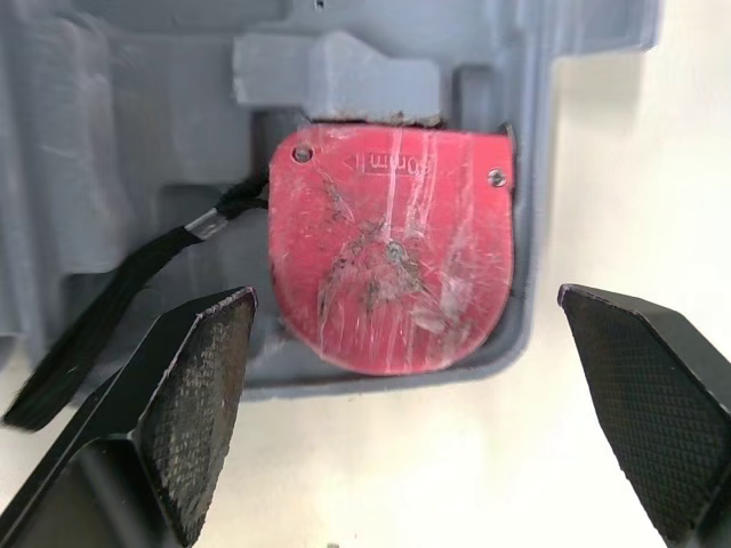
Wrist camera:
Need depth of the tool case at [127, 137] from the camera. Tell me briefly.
The camera is 4.2 inches from the tool case at [127, 137].
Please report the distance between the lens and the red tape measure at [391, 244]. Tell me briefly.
Approximately 4.3 inches.
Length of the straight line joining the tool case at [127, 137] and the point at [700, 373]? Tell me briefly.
Close to 4.8 inches.
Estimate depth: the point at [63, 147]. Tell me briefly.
Roughly 3.7 inches.
